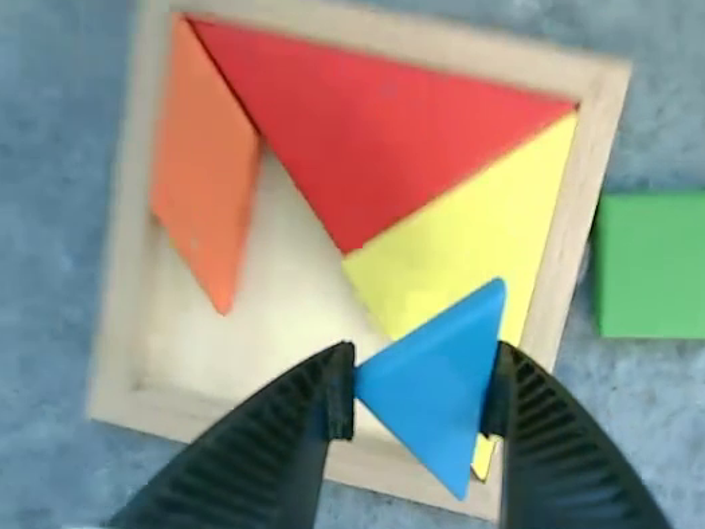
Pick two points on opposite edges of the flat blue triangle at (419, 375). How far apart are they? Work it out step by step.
True span: about 2.4 cm
Edges: (362, 363), (486, 391)
Apparent span = sqrt((486 - 362)^2 + (391 - 363)^2) = 127 px
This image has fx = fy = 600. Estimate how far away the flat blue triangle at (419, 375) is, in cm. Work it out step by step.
Distance = focal length * true span / apparent span = 600 * 2.4 / 127 = 11.3 cm
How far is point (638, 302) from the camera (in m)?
0.152
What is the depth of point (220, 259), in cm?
15.9
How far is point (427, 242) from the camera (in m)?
0.153
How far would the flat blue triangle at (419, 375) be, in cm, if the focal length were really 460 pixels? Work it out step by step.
Distance = focal length * true span / apparent span = 460 * 2.4 / 127 = 8.7 cm
